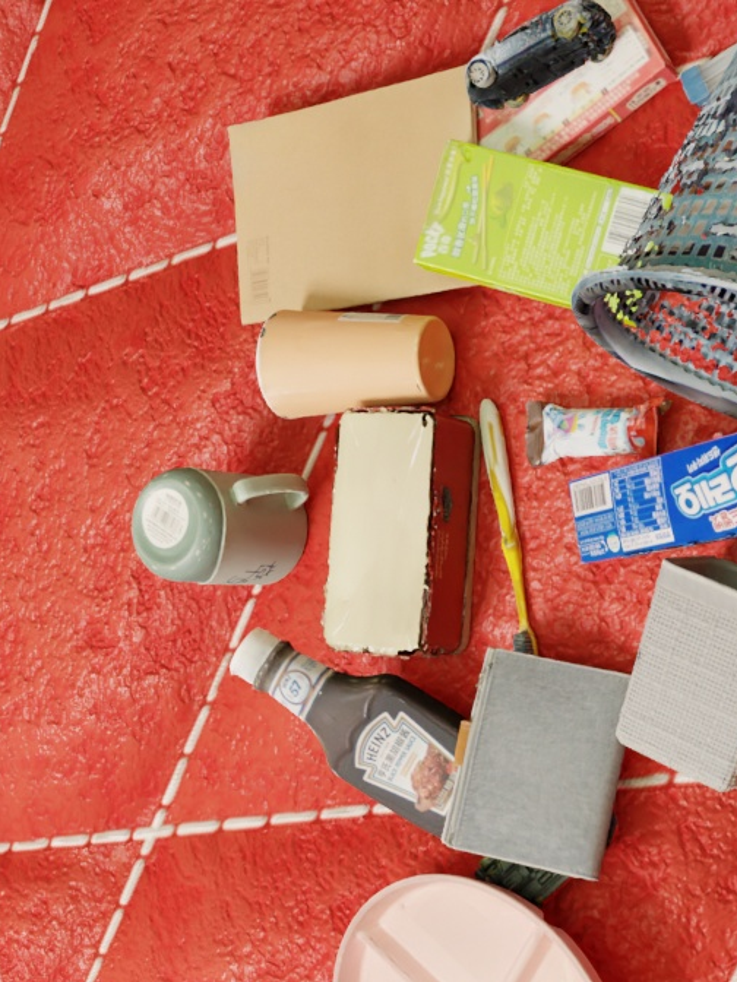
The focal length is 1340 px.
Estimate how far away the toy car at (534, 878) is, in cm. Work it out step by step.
Opposite edges: (474, 876), (616, 827)
Physical size ≈ 9.7 cm
Apparent size = √((616 − 474)² + (876 − 827)²) = 150 px
Depth = focal length × physical size / apparent size = 1340 × 9.7 / 150 = 86.7 cm
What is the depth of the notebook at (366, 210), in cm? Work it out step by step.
Opposite edges: (459, 68), (243, 323)
Physical size ≈ 23.8 cm
Apparent size = √((459 − 243)² + (323 − 68)²) = 334 px
Depth = focal length × physical size / apparent size = 1340 × 23.8 / 334 = 95.5 cm
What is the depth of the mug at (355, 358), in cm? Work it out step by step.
Opposite edges: (255, 364), (455, 364)
Physical size ≈ 14.0 cm
Apparent size = 455 − 255 = 200 px
Depth = focal length × physical size / apparent size = 1340 × 14.0 / 200 = 93.8 cm
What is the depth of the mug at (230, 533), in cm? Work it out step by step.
Opposite edges: (131, 522), (307, 532)
Physical size ≈ 12.6 cm
Apparent size = √((307 − 131)² + (532 − 522)²) = 176 px
Depth = focal length × physical size / apparent size = 1340 × 12.6 / 176 = 95.9 cm
